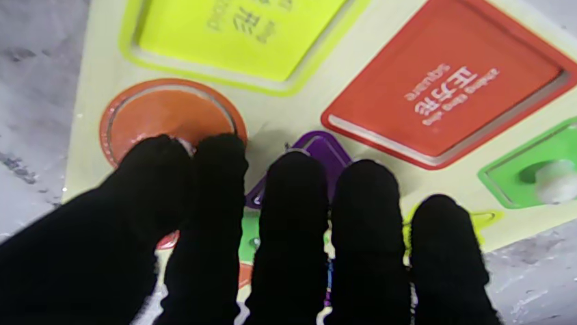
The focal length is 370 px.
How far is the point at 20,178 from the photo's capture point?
0.14 metres

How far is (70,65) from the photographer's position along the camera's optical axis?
0.10 meters

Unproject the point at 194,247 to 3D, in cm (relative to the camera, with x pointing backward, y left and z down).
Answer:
(-10.6, 2.8, 2.5)

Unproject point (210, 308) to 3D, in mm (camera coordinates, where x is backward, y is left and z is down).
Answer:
(-101, 22, 41)

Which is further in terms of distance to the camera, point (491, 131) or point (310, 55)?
point (491, 131)

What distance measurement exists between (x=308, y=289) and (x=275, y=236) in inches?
0.70

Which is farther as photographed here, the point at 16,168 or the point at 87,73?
the point at 16,168

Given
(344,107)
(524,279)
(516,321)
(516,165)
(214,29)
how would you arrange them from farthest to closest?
(516,321), (524,279), (516,165), (344,107), (214,29)

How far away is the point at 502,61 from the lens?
0.10 meters

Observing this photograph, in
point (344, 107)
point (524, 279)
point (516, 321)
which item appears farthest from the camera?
point (516, 321)

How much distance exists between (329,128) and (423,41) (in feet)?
0.11

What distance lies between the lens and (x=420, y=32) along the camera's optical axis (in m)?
0.09

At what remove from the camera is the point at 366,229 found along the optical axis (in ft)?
0.36

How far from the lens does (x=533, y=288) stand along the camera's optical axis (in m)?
0.24

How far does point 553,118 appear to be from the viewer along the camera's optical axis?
114 mm

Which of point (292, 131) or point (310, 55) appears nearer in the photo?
point (310, 55)

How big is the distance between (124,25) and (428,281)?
0.10m

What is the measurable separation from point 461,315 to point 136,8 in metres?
0.11

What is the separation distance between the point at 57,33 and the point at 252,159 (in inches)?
2.58

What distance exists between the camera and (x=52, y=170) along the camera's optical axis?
13.7 cm

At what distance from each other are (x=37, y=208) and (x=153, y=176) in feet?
0.39

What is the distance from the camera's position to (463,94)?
107 mm

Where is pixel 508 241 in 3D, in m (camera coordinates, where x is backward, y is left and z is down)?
(-0.175, -0.097, 0.035)
